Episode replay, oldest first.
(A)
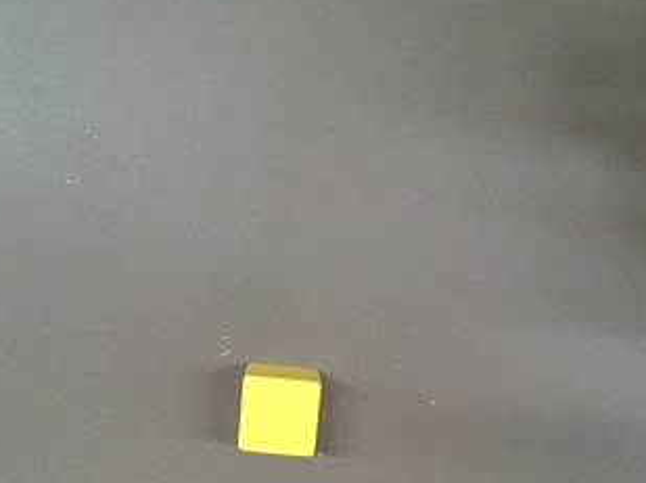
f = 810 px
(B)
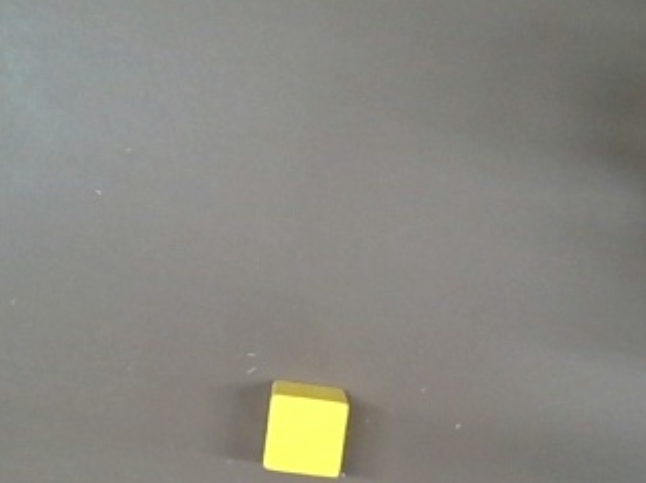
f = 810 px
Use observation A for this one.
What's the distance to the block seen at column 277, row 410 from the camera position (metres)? Looking through the camera, the block seen at column 277, row 410 is about 0.509 m away.
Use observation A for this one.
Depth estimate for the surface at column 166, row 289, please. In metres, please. The surface at column 166, row 289 is at a depth of 0.552 m.
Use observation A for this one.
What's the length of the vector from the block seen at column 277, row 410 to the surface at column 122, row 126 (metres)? Straight-line distance, the block seen at column 277, row 410 to the surface at column 122, row 126: 0.215 m.
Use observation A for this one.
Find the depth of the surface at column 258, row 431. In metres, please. The distance from the camera to the surface at column 258, row 431 is 0.509 m.
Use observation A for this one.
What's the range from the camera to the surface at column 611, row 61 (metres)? The z-distance from the camera to the surface at column 611, row 61 is 0.552 m.
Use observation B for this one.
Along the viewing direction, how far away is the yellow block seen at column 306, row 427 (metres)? The yellow block seen at column 306, row 427 appears at a camera distance of 0.505 m.
